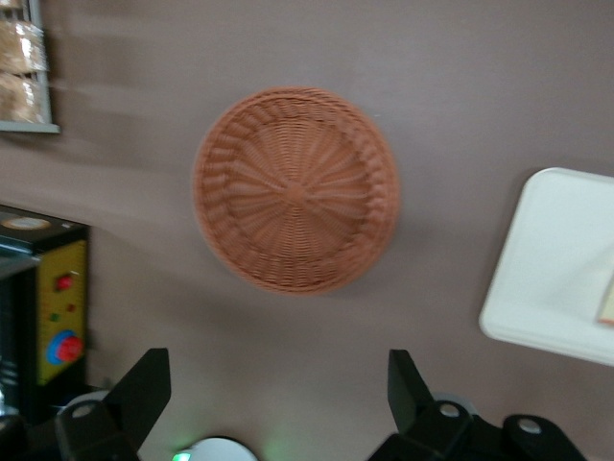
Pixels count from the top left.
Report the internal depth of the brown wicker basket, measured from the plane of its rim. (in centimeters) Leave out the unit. 5
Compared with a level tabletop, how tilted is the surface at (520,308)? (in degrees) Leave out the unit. 0
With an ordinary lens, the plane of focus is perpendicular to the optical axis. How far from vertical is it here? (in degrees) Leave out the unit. 74
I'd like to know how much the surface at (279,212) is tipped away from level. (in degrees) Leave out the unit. 1
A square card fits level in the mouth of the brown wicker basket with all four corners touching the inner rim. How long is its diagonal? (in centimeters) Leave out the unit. 28
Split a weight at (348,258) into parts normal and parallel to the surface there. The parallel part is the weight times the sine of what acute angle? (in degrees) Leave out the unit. 46
